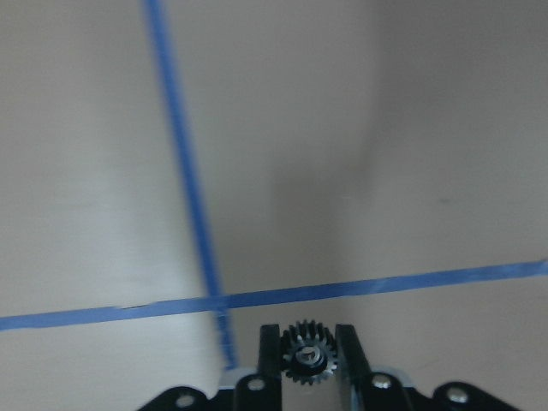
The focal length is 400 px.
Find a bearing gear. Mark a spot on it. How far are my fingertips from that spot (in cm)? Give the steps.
Where the fingertips would meet: at (307, 349), depth ≈ 16.0 cm
Bearing gear: at (309, 350), depth ≈ 13.7 cm
Ahead = object depth - fingertip depth = 13.7 - 16.0 = -2.3 cm
Right of the fingertips ≈ -0.1 cm
Down from the fingertips ≈ -0.8 cm
Distance = √(ahead² + right² + down²) = √((-2.3)² + (-0.1)² + (-0.8)²) = 2.4 cm
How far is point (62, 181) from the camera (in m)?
0.239
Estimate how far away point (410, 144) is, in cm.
23.6
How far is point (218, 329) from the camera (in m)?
0.263
